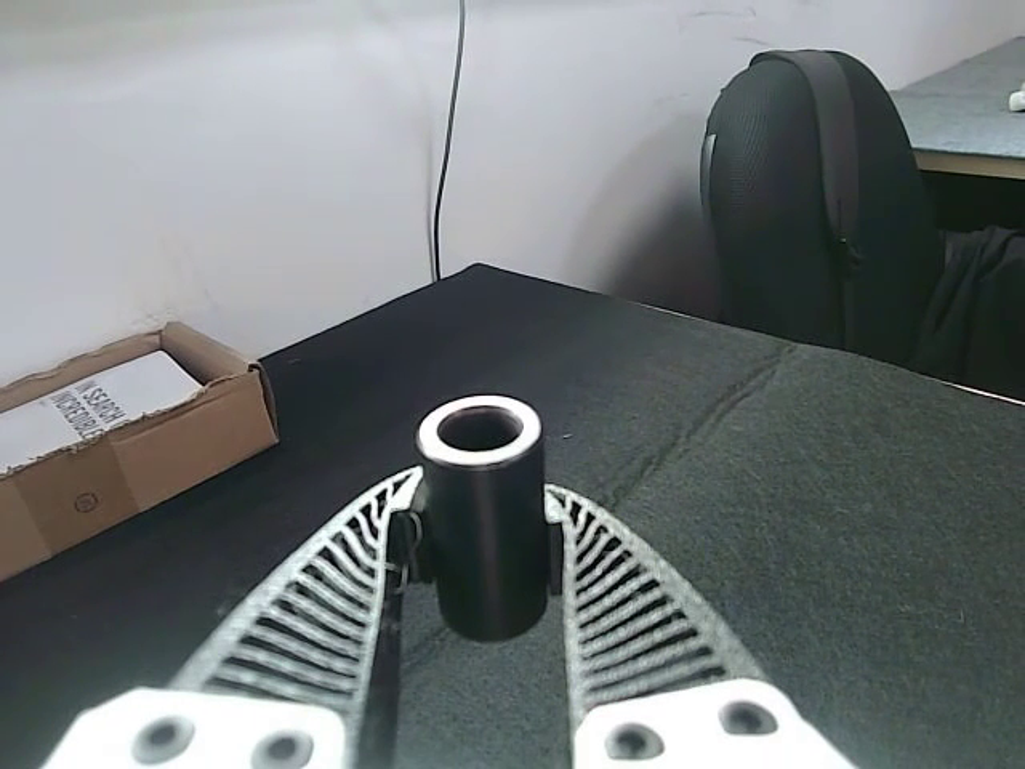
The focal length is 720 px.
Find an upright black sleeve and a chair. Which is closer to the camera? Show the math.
Upright black sleeve: at (481, 529), depth ≈ 11.5 cm
Chair: at (817, 191), depth ≈ 71.1 cm
Depths: 11.5 < 71.1
Closer: upright black sleeve
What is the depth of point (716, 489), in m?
0.369
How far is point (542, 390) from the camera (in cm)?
47.6
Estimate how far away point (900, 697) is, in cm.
25.7
